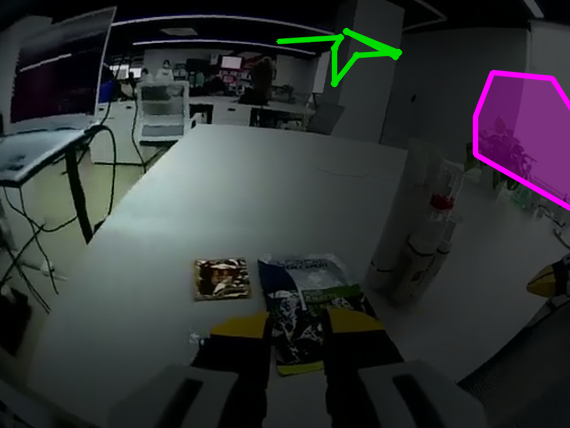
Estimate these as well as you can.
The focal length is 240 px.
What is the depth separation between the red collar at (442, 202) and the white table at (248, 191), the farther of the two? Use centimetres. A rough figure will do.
25 cm
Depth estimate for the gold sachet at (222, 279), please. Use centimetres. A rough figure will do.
26 cm
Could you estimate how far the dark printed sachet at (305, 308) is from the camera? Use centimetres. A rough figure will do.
24 cm
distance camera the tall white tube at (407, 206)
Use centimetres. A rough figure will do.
22 cm
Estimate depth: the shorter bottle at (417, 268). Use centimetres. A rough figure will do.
22 cm
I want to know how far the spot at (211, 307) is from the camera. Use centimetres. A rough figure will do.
23 cm
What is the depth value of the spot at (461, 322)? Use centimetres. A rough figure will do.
22 cm
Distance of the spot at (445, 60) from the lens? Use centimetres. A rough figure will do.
224 cm
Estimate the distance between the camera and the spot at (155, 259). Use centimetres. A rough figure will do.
27 cm
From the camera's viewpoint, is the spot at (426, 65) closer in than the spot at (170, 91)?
no
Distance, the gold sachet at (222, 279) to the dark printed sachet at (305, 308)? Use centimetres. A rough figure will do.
10 cm
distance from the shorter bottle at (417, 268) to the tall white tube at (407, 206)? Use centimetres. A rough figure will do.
7 cm
